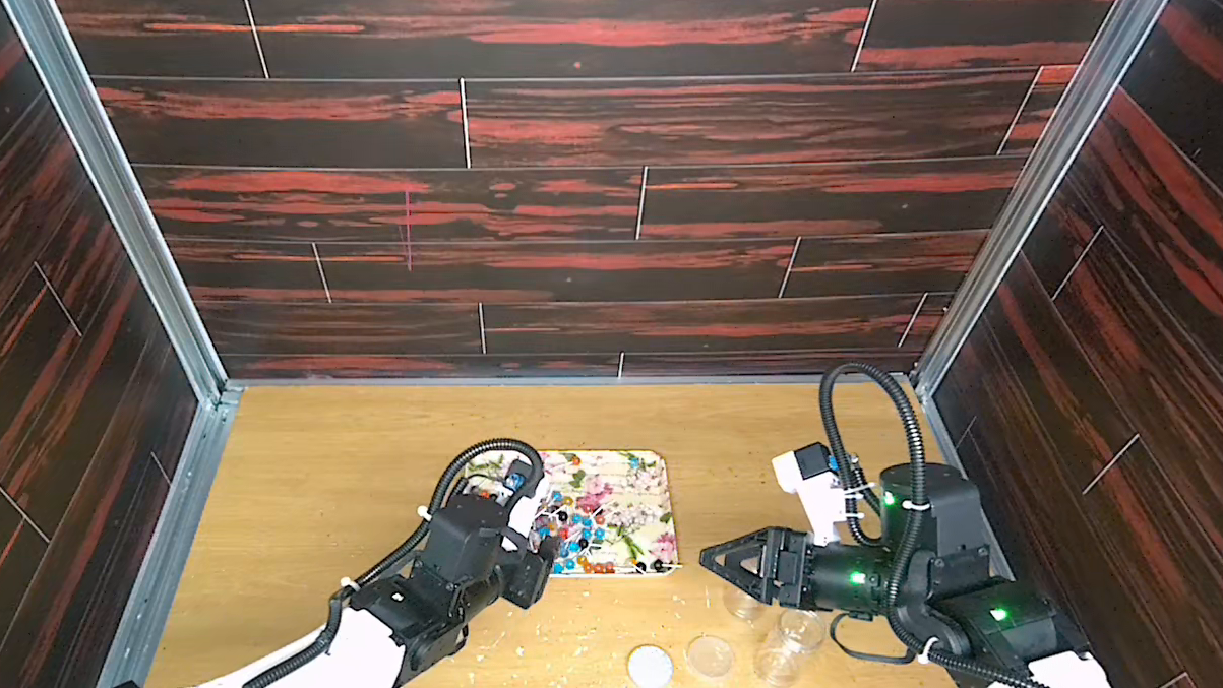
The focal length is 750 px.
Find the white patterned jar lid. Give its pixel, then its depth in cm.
(651, 670), 90.7 cm
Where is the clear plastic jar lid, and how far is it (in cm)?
(710, 658), 92.6 cm
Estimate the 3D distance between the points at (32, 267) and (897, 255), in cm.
110.6
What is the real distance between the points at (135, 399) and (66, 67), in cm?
41.3
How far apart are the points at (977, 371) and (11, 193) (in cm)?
128.0
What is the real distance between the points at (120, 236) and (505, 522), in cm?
72.2
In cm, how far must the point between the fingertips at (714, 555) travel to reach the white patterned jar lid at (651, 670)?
25.2
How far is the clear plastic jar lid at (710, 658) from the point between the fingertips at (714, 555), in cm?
26.2
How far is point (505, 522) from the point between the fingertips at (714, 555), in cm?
21.3
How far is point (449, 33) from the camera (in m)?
0.82
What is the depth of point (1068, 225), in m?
0.93
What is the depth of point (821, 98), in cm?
88.7
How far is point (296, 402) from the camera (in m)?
1.21
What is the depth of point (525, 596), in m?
0.76
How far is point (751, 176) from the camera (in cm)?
95.7
